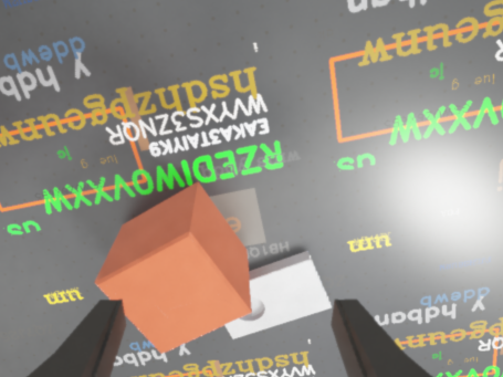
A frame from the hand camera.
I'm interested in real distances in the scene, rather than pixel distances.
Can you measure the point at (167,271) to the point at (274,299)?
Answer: 9 cm
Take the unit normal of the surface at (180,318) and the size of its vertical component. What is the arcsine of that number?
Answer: 90°
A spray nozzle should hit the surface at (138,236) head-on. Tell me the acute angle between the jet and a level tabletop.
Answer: 0°
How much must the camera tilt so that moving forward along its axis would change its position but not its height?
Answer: 64°
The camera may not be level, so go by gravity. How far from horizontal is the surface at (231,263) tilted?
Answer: 90°
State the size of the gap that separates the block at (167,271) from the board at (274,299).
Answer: 1 cm
